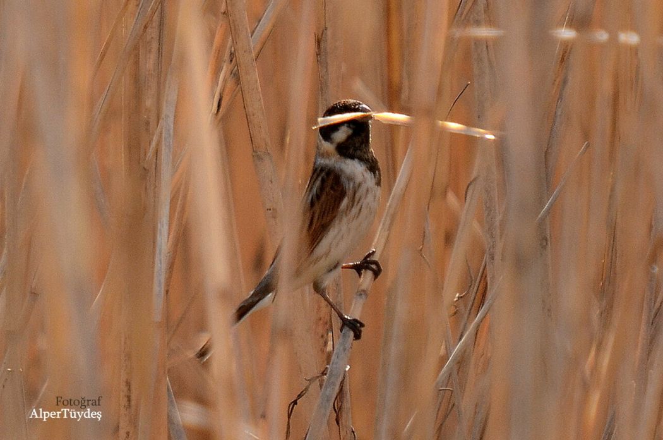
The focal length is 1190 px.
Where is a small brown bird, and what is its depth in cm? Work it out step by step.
Position in the image: (330, 213)
Edges: (240, 320), (366, 105)
Size in pixels = √((366 − 240)² + (320 − 105)²) = 249 px
True size ≈ 12.2 cm
Distance = focal length × true size / size in pixels = 1190 × 12.2 / 249 = 58.3 cm
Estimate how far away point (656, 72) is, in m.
0.430
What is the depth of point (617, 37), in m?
0.438
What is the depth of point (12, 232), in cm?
41.8
